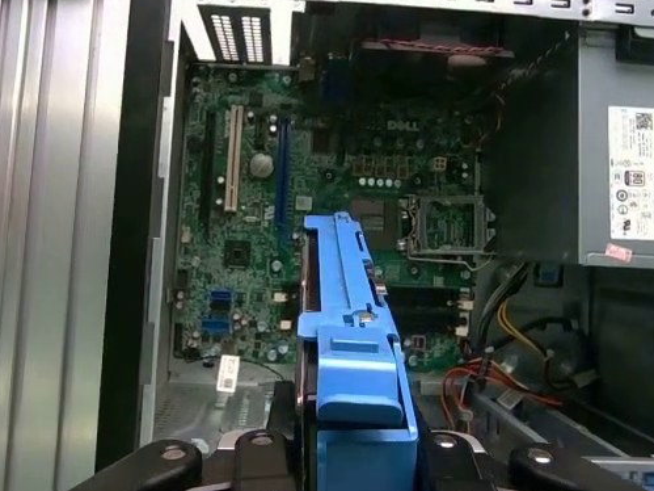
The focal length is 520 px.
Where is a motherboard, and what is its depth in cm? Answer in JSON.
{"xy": [282, 150], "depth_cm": 42.3}
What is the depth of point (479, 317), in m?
0.428
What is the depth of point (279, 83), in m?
0.432
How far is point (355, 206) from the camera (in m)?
0.425
